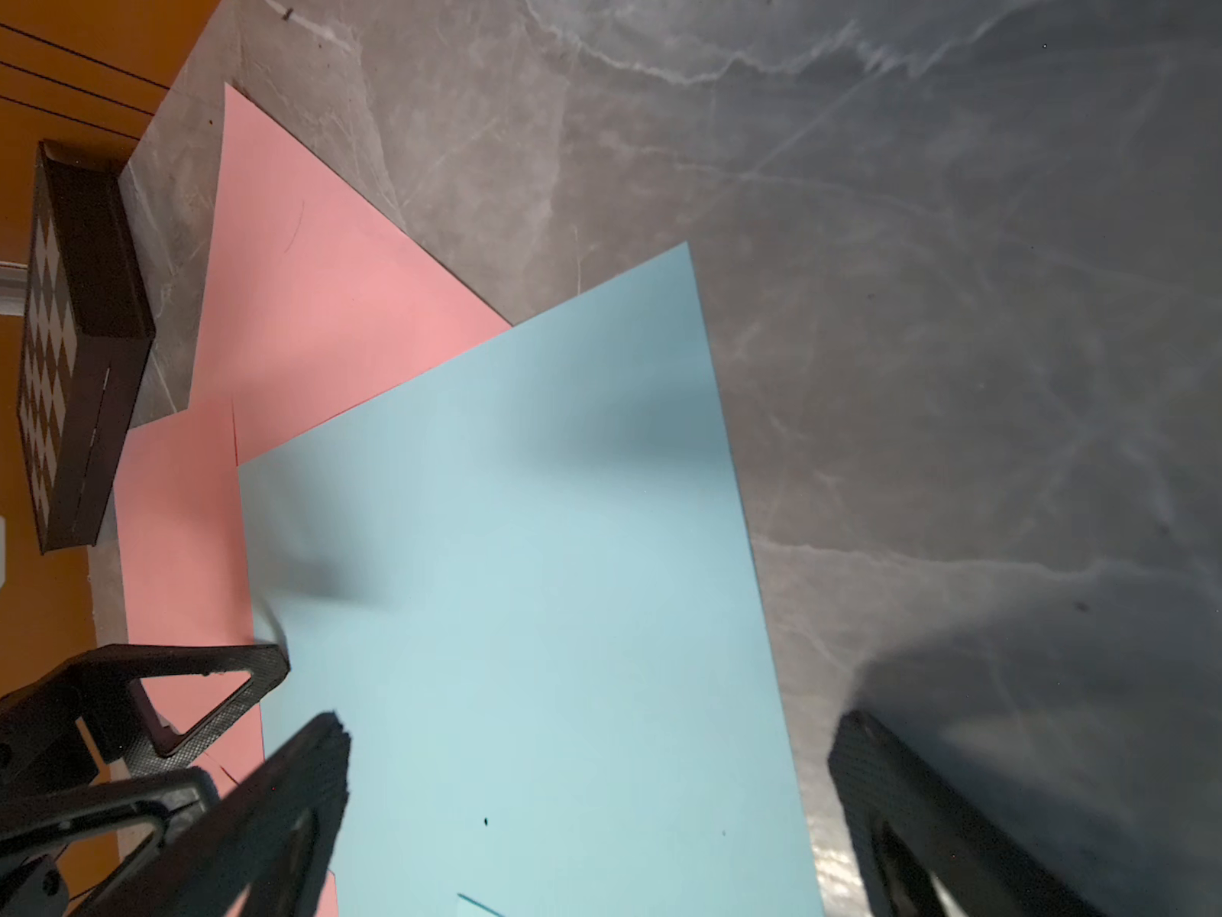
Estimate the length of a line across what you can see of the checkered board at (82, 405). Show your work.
True size ≈ 33.8 cm
Edges: (71, 547), (102, 157)
Size in the image = √((102 − 71)² + (547 − 157)²) = 391 px
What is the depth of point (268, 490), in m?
0.256
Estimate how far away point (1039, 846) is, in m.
0.083
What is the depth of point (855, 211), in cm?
9.3
